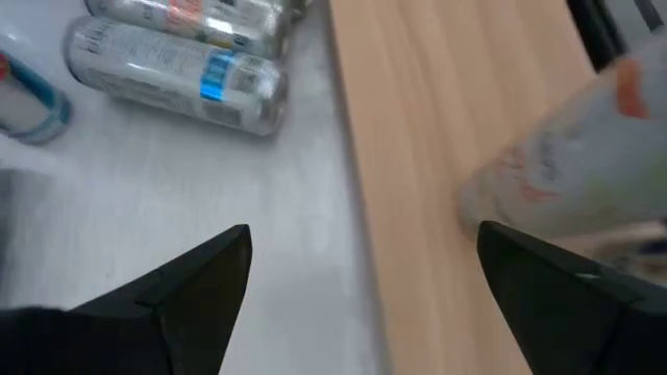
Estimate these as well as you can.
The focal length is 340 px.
Question: left shift needed to align gripper with the can at <575, 182>?
Answer: No.

Question: Relative to my gripper, is the canned beverage at <214, 83> on the left or the right?
Answer: left

Question: By how much should the gripper move forward to bring its tips level with the light wooden board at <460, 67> in m?
Answer: 0.180

Question: Estimate the sideways and vertical offset of the light wooden board from the gripper's line of sight. Measure in m.
Answer: right: 0.087 / up: 0.050

